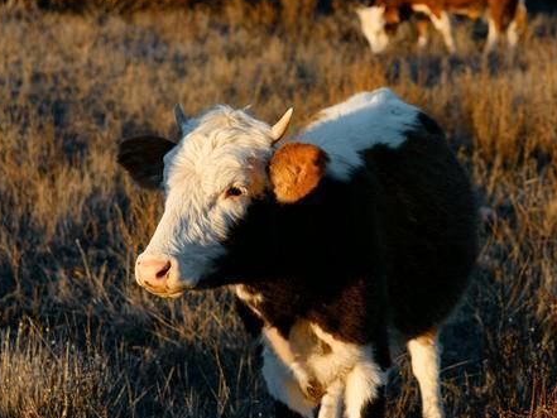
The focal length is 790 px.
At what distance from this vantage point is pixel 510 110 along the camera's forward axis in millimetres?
7208

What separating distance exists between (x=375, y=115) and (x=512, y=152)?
330 cm

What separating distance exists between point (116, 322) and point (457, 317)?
1.96 metres

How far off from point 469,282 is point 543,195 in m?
2.37

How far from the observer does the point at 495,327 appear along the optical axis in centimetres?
435

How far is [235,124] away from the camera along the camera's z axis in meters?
2.81

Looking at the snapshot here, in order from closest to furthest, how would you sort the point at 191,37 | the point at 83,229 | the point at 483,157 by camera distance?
1. the point at 83,229
2. the point at 483,157
3. the point at 191,37

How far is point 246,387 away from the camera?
3.90 m

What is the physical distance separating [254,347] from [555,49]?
28.5 feet

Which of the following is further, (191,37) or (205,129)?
(191,37)

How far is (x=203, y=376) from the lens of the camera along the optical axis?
390cm

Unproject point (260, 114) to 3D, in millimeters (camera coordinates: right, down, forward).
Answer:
(-169, -901, 7467)

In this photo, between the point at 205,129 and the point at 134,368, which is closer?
the point at 205,129

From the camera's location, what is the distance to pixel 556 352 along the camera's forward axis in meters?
4.05

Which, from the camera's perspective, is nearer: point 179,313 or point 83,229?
point 179,313

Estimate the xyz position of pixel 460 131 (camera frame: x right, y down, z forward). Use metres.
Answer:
(1.67, -0.71, 7.24)

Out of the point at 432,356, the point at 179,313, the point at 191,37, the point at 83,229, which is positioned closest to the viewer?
the point at 432,356

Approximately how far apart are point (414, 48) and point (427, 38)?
0.99 meters

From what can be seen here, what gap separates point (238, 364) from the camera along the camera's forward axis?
4070 millimetres

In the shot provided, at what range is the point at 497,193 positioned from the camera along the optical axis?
6.09 meters

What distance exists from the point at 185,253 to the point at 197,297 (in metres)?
2.13

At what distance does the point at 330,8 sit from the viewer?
1542 centimetres

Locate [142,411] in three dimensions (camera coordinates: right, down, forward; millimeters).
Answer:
(-633, 937, 3655)
